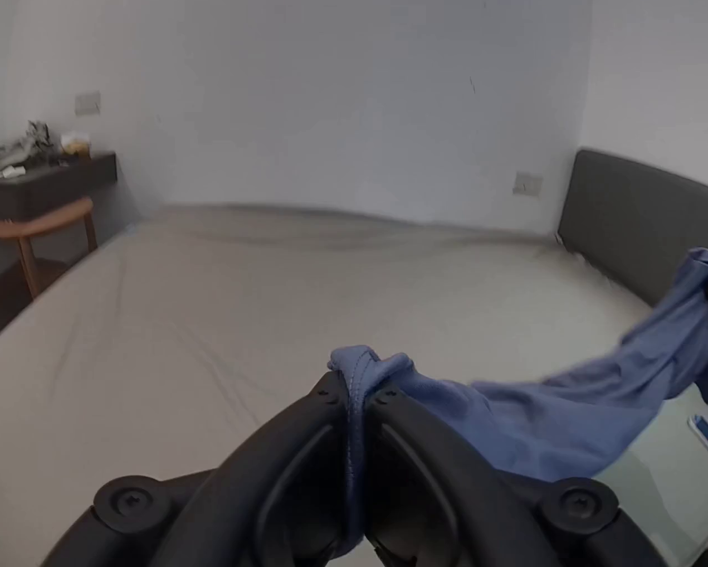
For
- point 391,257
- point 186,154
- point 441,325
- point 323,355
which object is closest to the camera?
point 323,355

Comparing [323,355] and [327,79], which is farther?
[327,79]

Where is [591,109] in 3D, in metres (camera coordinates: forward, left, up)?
(1.134, -1.219, 0.831)

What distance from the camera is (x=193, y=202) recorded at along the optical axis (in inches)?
50.97

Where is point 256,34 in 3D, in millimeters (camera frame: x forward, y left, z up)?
(962, 401, 981)

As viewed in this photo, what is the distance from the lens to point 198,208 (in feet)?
4.142

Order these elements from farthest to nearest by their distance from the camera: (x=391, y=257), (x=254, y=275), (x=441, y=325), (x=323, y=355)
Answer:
(x=391, y=257) → (x=254, y=275) → (x=441, y=325) → (x=323, y=355)

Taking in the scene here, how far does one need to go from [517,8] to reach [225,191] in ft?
5.260

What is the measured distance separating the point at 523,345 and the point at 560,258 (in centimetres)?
78.4

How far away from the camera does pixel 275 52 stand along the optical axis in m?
1.009

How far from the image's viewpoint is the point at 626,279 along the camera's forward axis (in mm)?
1001

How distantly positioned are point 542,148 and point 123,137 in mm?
2018

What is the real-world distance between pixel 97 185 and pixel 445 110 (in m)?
1.573

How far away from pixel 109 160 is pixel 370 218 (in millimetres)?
1257

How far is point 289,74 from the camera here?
106.3 cm

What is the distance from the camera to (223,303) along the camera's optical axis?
0.718 m

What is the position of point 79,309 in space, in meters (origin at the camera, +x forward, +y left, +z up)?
(0.580, 0.659, -0.090)

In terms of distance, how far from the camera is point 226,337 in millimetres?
618

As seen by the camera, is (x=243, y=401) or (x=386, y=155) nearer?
(x=243, y=401)

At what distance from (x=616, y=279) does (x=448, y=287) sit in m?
0.859

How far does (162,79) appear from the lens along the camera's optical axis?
100.2 centimetres

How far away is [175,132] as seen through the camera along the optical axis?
1131 millimetres

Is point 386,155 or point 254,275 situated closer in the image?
point 254,275
